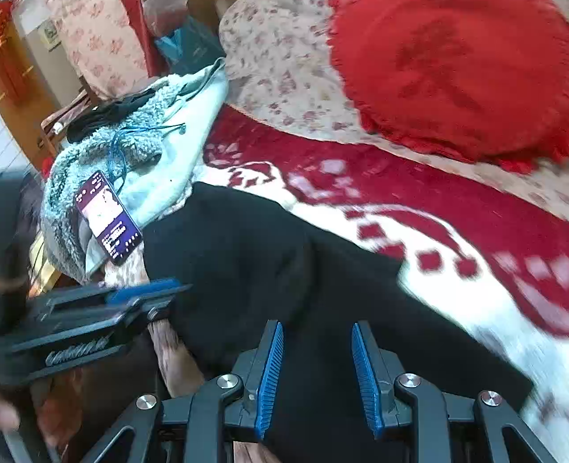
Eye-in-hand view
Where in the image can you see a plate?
There isn't a plate in this view.
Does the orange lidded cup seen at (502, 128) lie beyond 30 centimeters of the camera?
I can't spot any orange lidded cup.
